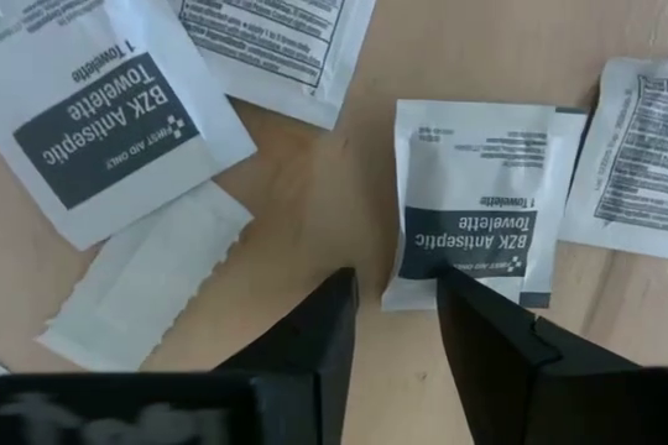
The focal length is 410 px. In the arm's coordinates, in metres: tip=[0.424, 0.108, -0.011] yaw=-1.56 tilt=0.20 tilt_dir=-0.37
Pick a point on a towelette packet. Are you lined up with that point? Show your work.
Towelette packet: at (478, 223)
Where the gripper would land: (404, 288)
Offset right in the picture ≈ 0.019 m
Offset up in the picture ≈ 0.019 m
Picture right, in the arm's axes = (cos(yaw), sin(yaw)) = (cos(-1.56), sin(-1.56)) = (0.011, -1.000)
Picture up, in the arm's axes = (-sin(yaw), cos(yaw)) = (1.000, 0.011)
Move = offset right × picture right + offset up × picture up = 0.019 × (0.011, -1.000) + 0.019 × (1.000, 0.011) = (0.019, -0.019) m
Target = tip + move = (0.424, 0.108) + (0.019, -0.019) = (0.443, 0.089) m
Length of the move = √(0.019² + (-0.019)²) = 0.027 m
Lined up (within 0.02 m)? 0.027 ≥ 0.02, so no
